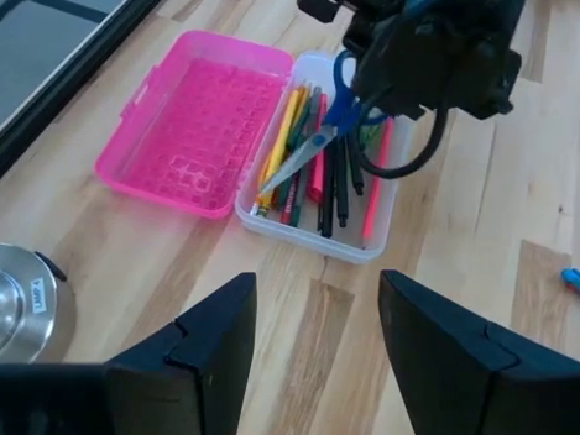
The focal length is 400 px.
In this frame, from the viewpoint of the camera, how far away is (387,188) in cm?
39.3

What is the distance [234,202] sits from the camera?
362 millimetres

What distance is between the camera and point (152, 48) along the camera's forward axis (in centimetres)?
48.0

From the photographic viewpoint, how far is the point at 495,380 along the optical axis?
0.057 meters

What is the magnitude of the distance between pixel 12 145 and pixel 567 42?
2.201 ft

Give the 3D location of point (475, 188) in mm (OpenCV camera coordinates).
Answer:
(187, -29, 407)

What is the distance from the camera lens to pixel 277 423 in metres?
0.296

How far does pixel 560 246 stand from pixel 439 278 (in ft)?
0.419

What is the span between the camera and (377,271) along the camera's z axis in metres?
0.358

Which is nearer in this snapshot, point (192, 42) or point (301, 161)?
point (301, 161)

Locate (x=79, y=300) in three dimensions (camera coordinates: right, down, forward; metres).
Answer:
(-0.176, 0.070, 0.330)

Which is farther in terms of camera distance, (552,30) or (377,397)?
(552,30)

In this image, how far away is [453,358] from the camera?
0.222 ft

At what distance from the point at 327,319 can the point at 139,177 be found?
0.223 metres

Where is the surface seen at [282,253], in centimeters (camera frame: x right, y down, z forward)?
(-0.7, 3.3, 36.1)

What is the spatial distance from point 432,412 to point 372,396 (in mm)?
256

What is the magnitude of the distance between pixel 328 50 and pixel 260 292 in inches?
12.49

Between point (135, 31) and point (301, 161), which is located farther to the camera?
point (135, 31)

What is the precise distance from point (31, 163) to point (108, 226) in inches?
4.44

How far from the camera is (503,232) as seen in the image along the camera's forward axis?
15.11 inches

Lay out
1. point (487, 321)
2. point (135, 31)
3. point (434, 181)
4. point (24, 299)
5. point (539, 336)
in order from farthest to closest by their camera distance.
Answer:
point (135, 31), point (434, 181), point (539, 336), point (24, 299), point (487, 321)

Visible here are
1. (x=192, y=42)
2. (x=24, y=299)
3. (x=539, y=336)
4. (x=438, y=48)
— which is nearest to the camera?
(x=438, y=48)

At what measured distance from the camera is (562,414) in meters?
0.045
